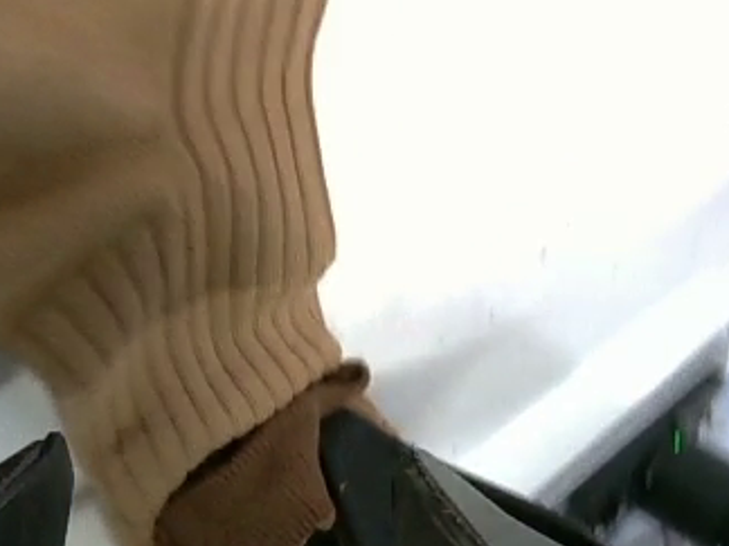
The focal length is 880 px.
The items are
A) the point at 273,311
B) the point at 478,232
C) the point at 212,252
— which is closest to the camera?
the point at 212,252

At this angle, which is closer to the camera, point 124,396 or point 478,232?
point 124,396

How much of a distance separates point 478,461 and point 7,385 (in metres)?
0.252

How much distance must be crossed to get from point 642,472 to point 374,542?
0.411 meters

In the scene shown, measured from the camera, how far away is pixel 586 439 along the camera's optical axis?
1.609ft

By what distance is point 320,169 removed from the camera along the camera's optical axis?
0.600 ft

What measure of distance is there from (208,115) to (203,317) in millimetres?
42

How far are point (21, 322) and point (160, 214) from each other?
3.0cm

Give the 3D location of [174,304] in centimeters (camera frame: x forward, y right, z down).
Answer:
(16.8, -3.7, 0.6)

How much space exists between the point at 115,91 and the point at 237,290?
56 mm

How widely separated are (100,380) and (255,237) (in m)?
0.041

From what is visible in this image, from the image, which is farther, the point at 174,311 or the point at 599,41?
the point at 599,41

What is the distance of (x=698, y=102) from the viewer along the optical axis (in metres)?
0.376

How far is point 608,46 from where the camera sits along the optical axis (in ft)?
0.951

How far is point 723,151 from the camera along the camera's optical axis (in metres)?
0.437

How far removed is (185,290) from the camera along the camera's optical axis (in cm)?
16.8

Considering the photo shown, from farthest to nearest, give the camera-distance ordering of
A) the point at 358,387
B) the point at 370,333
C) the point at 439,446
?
the point at 439,446, the point at 370,333, the point at 358,387

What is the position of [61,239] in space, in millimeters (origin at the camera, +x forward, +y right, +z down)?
(139, -49, -6)

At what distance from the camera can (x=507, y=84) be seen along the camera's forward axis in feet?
0.827

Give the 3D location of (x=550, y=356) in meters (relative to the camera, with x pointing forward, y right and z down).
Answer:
(0.382, 0.078, 0.036)

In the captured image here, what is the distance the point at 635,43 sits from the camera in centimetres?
30.5

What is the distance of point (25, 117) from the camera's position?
0.411ft

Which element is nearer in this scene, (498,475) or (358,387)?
(358,387)
